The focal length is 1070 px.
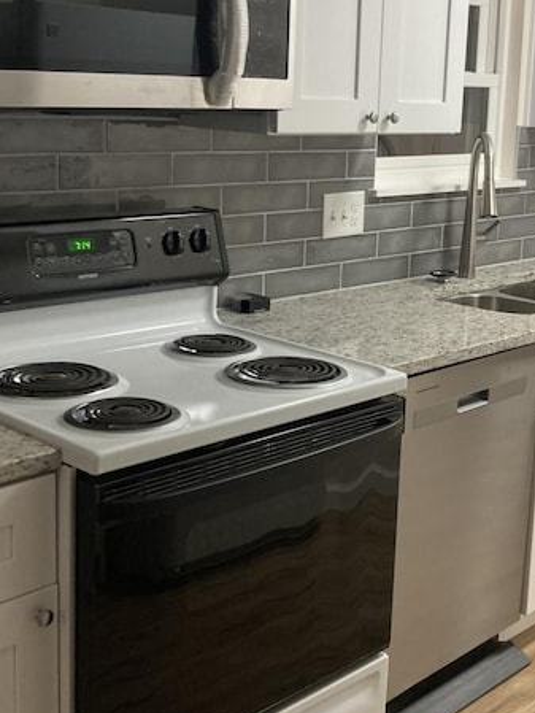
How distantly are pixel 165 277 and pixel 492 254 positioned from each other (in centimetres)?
153

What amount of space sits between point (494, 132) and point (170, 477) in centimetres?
227

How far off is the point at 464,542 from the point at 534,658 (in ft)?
1.78

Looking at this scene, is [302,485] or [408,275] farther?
[408,275]

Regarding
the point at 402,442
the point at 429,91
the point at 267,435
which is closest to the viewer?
the point at 267,435

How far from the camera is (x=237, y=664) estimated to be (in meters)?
1.96

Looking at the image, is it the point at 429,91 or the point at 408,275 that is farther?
the point at 408,275

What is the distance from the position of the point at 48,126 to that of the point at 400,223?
4.07 ft

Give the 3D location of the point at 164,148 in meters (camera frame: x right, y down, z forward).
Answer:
(-0.24, -0.49, 2.53)

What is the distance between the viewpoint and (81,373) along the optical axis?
2111 millimetres

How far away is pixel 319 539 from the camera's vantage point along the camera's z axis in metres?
2.05

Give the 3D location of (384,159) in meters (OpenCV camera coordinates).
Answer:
(0.35, -0.59, 3.19)

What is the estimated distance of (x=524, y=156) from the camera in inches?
144

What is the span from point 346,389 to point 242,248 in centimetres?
82

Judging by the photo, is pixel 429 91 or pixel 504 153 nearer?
pixel 429 91

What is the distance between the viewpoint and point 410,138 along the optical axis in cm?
325

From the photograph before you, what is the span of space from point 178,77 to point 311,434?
74cm

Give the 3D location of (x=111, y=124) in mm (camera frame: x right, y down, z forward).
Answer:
(-348, -522, 2424)

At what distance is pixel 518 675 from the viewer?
282cm

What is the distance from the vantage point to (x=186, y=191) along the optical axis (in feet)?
8.52

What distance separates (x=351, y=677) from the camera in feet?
7.31

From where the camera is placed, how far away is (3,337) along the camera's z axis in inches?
87.1

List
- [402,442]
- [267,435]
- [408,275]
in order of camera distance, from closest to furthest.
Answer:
[267,435]
[402,442]
[408,275]
